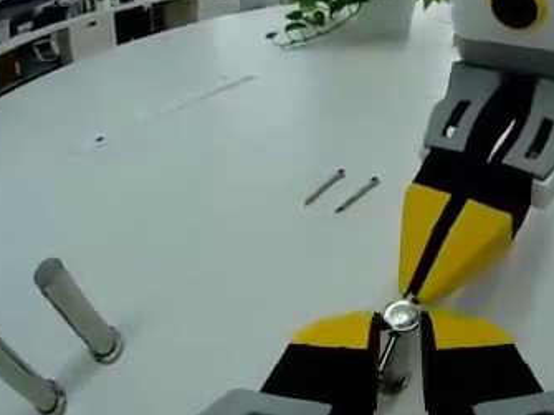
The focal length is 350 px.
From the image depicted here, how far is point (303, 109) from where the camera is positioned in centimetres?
40.9

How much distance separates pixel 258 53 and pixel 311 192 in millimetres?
452

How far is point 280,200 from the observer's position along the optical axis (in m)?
0.278

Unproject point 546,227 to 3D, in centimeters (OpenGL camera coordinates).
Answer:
(20.3, -2.2, -21.2)

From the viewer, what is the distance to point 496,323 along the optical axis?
164mm

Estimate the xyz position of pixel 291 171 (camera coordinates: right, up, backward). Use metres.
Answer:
(0.013, 0.032, -0.309)

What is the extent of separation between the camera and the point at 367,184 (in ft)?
0.925

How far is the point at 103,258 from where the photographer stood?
0.244 meters

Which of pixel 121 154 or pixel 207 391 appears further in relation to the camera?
pixel 121 154

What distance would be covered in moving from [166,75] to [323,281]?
0.507 m

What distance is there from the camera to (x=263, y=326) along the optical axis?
0.630ft

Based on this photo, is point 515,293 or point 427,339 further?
point 515,293

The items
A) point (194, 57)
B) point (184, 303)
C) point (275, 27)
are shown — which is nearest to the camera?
point (184, 303)

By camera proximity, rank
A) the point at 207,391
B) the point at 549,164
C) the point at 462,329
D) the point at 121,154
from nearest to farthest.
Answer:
the point at 462,329
the point at 549,164
the point at 207,391
the point at 121,154

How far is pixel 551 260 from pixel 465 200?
0.419 ft

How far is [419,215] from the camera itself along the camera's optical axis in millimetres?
138

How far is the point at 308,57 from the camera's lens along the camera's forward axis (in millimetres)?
597

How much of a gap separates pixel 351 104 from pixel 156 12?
12.196 feet

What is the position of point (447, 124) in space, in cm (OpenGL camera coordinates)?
(8.1, 4.0, -15.1)

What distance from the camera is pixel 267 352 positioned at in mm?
179

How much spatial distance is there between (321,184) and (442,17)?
3.591ft

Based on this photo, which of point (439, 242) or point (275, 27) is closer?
point (439, 242)

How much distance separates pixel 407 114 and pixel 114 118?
0.391 m
